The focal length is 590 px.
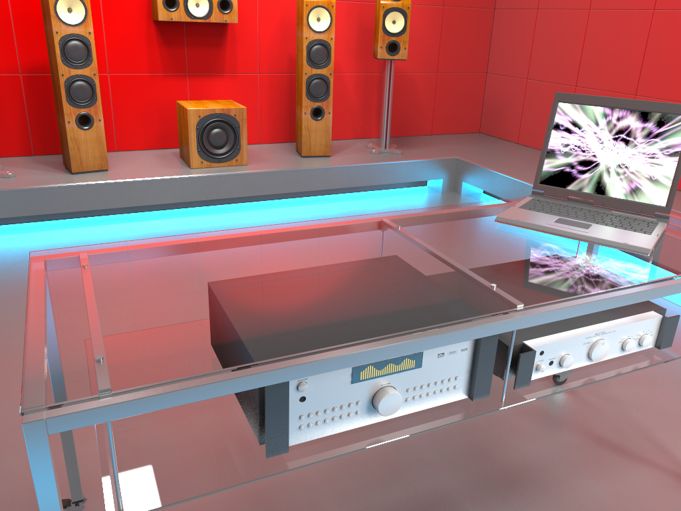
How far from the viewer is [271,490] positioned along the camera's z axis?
59.8 inches

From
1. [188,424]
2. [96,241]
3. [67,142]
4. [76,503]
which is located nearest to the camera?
[188,424]

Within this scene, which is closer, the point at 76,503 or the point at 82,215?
the point at 76,503

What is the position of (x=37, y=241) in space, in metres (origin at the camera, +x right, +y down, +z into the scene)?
(-1.58, -0.07, 3.07)

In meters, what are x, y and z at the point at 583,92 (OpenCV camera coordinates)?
(1.69, -1.13, 4.09)

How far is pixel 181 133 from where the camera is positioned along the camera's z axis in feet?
12.2

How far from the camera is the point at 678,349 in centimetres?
131

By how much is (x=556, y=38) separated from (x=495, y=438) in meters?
3.45

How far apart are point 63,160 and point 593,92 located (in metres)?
3.45

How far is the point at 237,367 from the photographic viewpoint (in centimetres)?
80

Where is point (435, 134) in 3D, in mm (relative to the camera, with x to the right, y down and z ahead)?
(806, -1019, 4981)

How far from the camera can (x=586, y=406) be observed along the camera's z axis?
191 centimetres

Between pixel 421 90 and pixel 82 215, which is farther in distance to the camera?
pixel 421 90

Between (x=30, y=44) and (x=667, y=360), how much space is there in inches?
147

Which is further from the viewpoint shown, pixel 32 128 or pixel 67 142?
pixel 32 128

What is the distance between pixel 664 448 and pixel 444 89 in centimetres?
368

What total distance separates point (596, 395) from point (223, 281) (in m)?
1.46

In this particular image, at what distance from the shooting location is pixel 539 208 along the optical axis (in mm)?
1483

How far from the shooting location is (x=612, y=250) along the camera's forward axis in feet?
4.19

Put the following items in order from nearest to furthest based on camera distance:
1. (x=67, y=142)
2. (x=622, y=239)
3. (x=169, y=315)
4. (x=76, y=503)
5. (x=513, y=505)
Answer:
(x=169, y=315) → (x=622, y=239) → (x=76, y=503) → (x=513, y=505) → (x=67, y=142)

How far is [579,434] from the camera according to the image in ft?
5.83

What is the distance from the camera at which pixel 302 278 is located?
1.08 meters

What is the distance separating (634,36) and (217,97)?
2.74 metres
